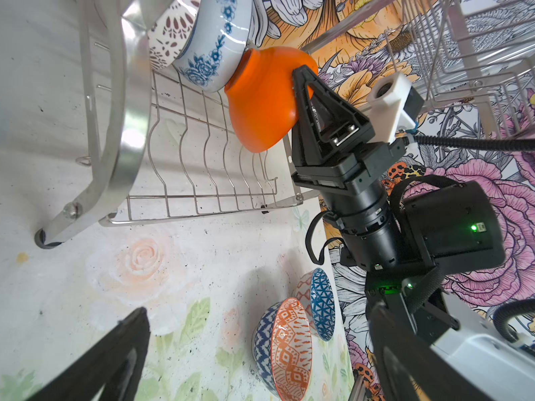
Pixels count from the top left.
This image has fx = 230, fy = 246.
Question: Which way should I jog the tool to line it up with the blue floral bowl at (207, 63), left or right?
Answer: left

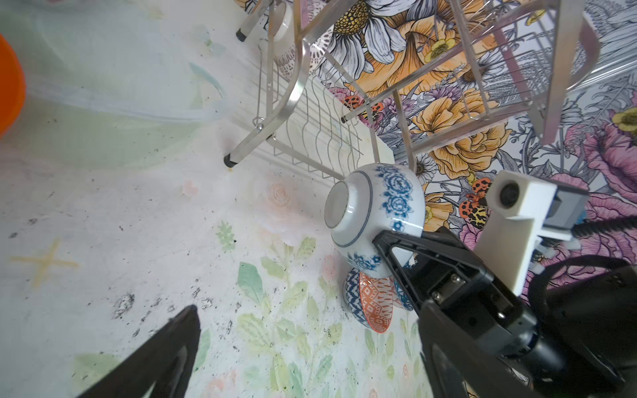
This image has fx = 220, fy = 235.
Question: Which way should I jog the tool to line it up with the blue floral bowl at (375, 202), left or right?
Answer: right

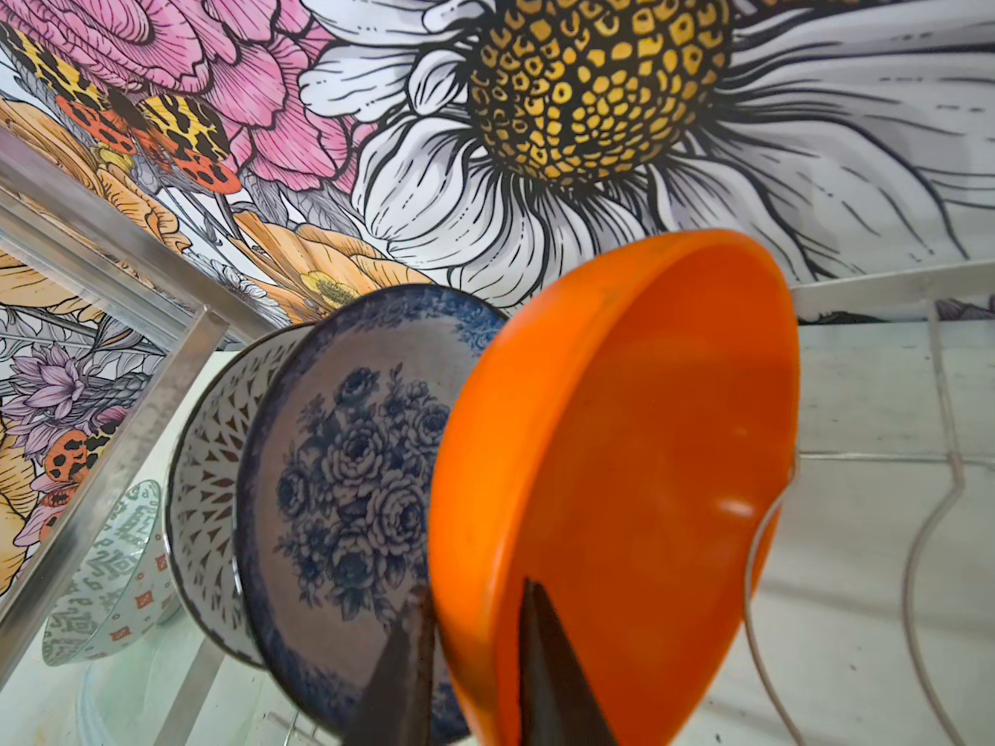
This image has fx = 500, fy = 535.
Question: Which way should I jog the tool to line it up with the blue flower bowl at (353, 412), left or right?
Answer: left

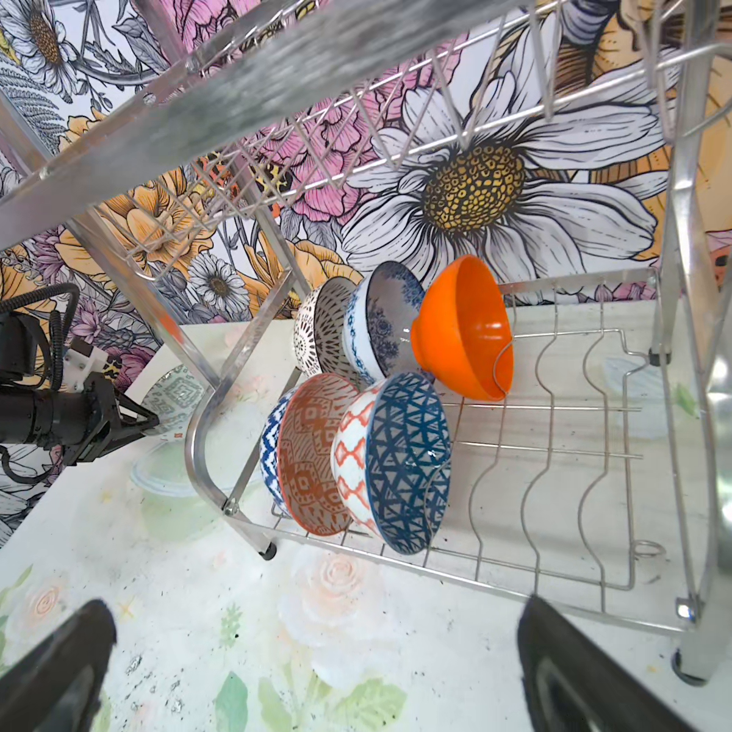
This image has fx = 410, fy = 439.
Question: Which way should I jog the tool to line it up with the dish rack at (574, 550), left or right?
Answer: right

